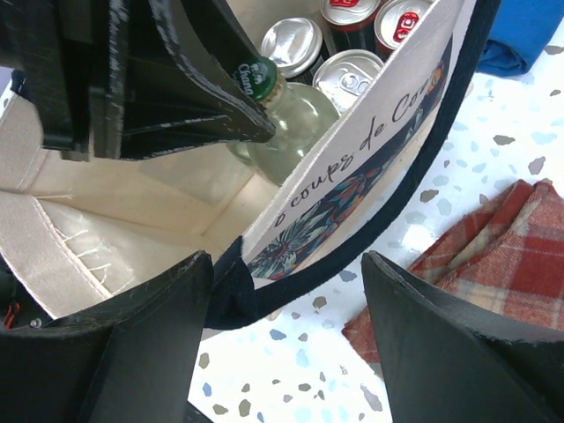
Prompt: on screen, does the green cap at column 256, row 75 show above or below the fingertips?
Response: In the photo, the green cap at column 256, row 75 is above the fingertips.

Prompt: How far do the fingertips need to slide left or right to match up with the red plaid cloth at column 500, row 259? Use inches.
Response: Roughly 7.0in right for the red plaid cloth at column 500, row 259.

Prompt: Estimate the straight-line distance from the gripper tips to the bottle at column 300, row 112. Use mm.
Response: I estimate 85mm.

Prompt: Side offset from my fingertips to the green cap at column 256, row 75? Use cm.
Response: 1.5cm left, more or less.

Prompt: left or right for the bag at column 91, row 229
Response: Should be left.

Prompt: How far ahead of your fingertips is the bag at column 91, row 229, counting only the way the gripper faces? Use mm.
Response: That'd be 54mm.

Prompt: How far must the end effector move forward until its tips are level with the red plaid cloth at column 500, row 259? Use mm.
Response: 76mm.

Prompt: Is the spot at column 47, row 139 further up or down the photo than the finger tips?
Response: In the photo, the spot at column 47, row 139 appears further up.

